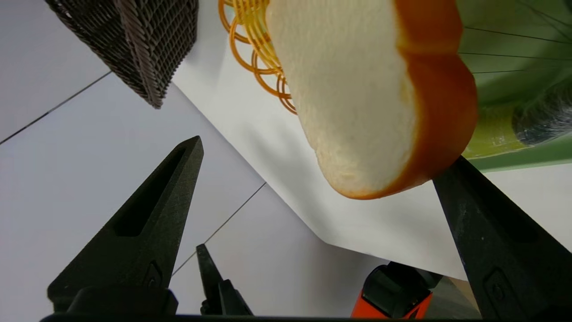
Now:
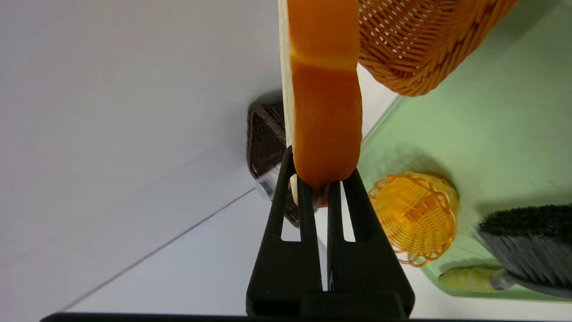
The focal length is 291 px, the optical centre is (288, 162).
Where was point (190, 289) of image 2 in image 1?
[30, 222]
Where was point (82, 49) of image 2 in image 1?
out of view
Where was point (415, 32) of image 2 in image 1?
out of view
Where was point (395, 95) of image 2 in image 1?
out of view
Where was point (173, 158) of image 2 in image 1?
out of view
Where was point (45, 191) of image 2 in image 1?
out of view
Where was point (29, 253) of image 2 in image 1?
out of view
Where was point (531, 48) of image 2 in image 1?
out of view
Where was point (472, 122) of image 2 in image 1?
out of view
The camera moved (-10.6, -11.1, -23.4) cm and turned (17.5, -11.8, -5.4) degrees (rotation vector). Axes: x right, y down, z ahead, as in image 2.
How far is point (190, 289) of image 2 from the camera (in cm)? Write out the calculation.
Same point in image 1: (30, 222)
Lens distortion: small
With the camera's turn undone = (30, 222) rotated by (-17.5, 11.8, 5.4) degrees = (96, 285)
Parallax in x = 96 - 190 = -94 px
Pixels from centre = 96 - 288 = -192 px
Depth = (focal length × move right - pixels from centre × move ahead) / parallax = (291 × (-10.6) - (-192) × (-23.4)) / (-94) = (-3084.6 - 4492.8) / (-94) = -7577.4 / (-94) = 80.6 cm
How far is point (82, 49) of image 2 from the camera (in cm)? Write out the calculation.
Same point in image 1: out of view, so can't triangulate
Depth ≈ 24.2 cm
